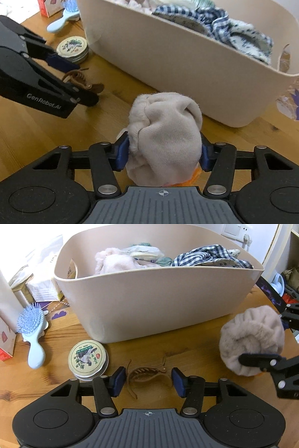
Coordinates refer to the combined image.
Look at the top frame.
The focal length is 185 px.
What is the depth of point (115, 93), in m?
0.24
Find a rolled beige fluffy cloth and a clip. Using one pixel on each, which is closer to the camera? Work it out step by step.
Rolled beige fluffy cloth: at (167, 137), depth: about 10.6 cm
Clip: at (83, 80), depth: about 21.5 cm
Compare the depths: 10.6 < 21.5
Closer to the camera: rolled beige fluffy cloth
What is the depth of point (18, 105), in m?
0.21
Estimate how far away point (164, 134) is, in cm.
10.6
